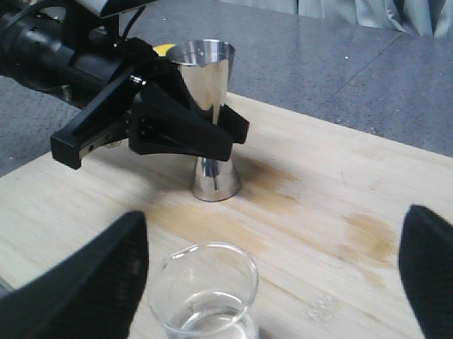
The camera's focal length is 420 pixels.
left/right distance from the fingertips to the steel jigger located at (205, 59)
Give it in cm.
5.0 left

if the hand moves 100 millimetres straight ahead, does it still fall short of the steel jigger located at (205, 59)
yes

